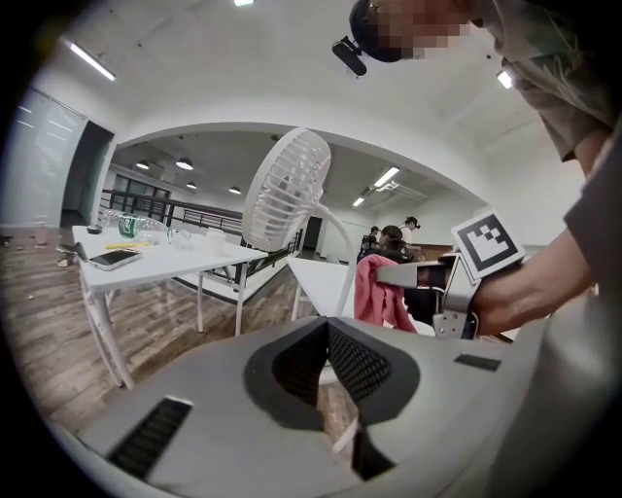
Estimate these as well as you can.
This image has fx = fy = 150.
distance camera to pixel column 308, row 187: 13.3 centimetres.
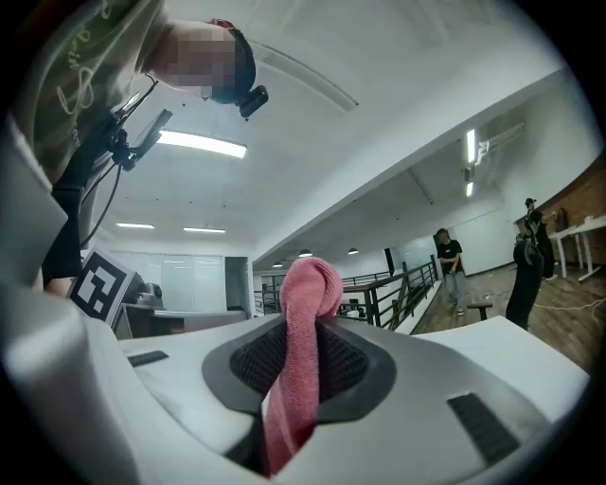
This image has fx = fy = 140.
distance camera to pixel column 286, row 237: 313.3 centimetres.
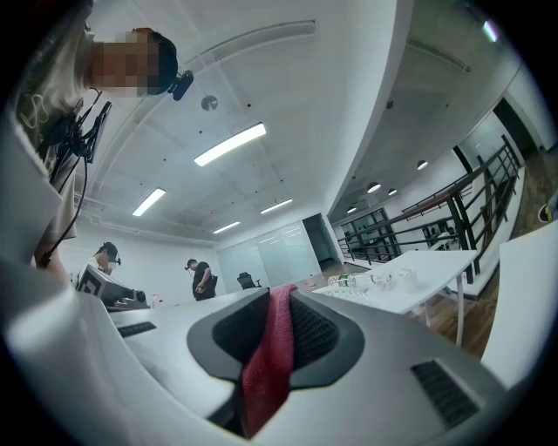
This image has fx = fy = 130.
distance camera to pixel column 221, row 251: 588.0 centimetres.
